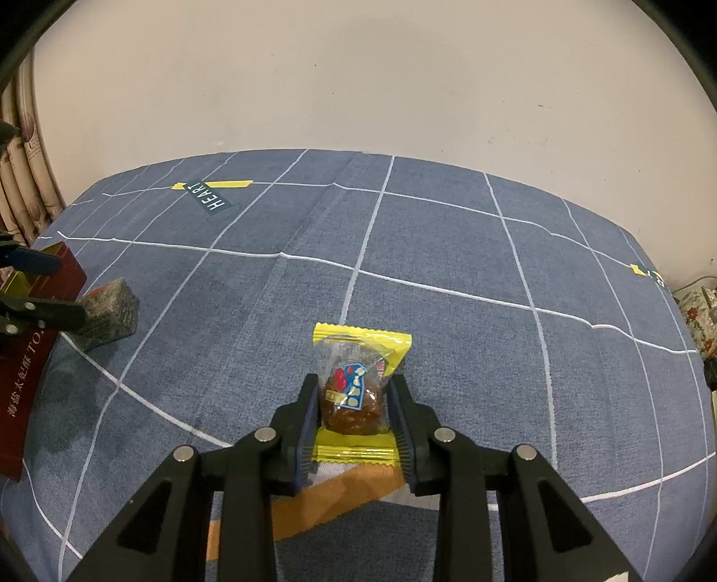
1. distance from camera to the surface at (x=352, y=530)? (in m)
0.085 m.
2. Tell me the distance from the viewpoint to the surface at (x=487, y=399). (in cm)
12.2 cm.
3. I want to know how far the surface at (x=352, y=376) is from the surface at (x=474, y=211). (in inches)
8.8 in.
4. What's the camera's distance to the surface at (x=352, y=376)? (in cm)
10.2 cm.
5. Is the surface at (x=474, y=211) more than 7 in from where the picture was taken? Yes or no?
Yes.
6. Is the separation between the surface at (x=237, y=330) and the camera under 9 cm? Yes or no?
No.
